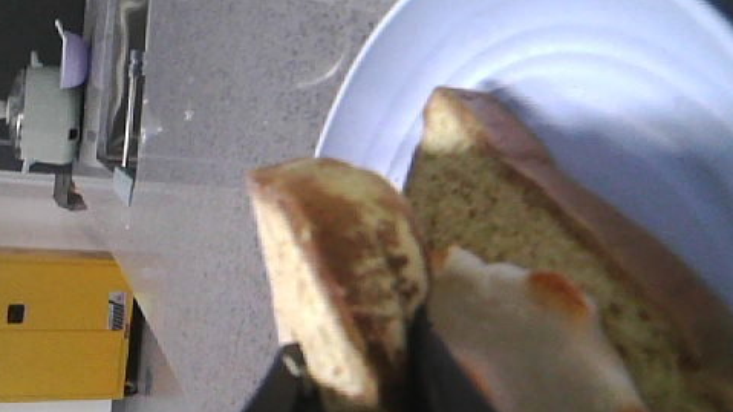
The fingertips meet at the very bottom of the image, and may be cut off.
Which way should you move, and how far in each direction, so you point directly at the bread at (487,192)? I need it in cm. right by 2.8 cm, up by 1.0 cm
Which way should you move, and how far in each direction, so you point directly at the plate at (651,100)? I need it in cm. right by 5.8 cm, up by 3.3 cm
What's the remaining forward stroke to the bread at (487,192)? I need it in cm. around 6.3 cm
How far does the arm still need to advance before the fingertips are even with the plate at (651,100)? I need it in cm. around 5.4 cm
